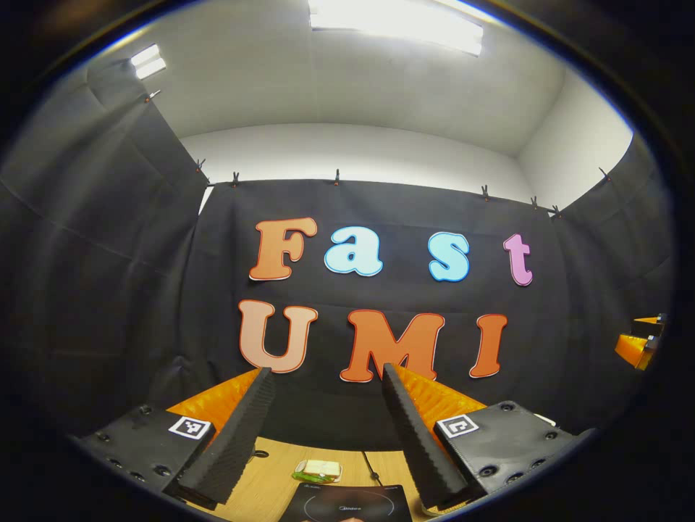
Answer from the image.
<question>Depth of the spot at [195, 417] from the viewer in cm?</question>
<answer>6.4 cm</answer>
<question>the spot at [503, 185] vs the spot at [349, 285], which is further away</question>
<answer>the spot at [503, 185]</answer>
<question>I'd like to know how much farther the spot at [484, 117] is than the spot at [196, 292] from where the camera is. I need it in cm.</question>
<answer>97.5 cm</answer>
<question>Is the spot at [478, 141] set back farther from the camera than the spot at [302, 364]?</question>
<answer>yes</answer>
<question>How far apart are the spot at [503, 185] and the spot at [484, 117] in real space, point to point in cm?</question>
<answer>99.9 cm</answer>
